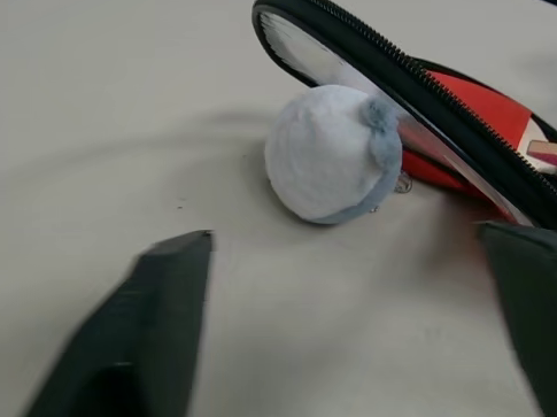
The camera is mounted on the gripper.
teleop here, will the small pale grey ball seen at (332,152) fit between the pads at 4 in open? Yes or no? -> Yes.
Camera-to-small pale grey ball seen at (332,152) range? Round it. -> It's roughly 8 in from the lens.
